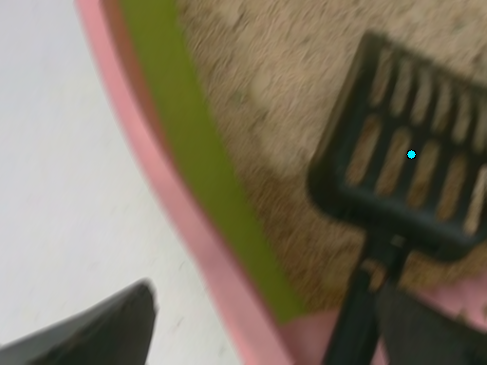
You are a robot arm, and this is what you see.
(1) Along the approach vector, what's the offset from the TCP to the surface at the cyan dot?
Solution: Roughly 3.1 in.
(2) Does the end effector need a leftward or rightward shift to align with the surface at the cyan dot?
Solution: Right.
